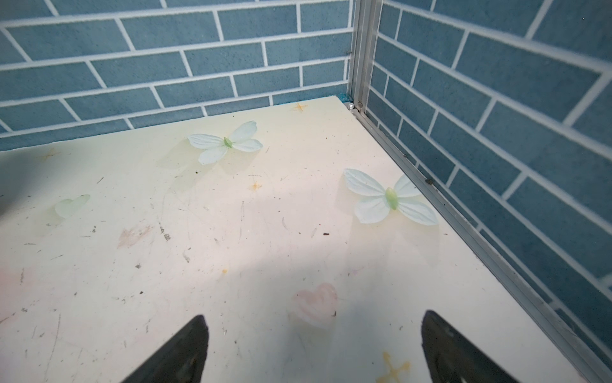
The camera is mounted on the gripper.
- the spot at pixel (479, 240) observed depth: 25.0 cm.
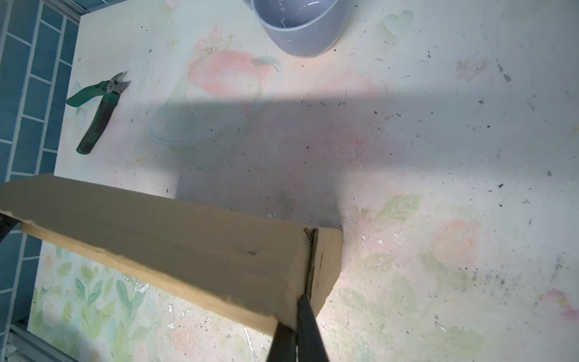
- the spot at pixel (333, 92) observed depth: 28.3 cm.
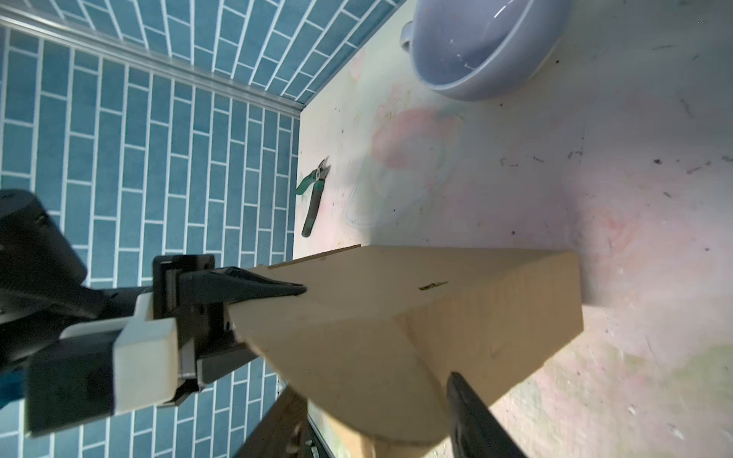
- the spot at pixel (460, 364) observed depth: 11.7 cm.
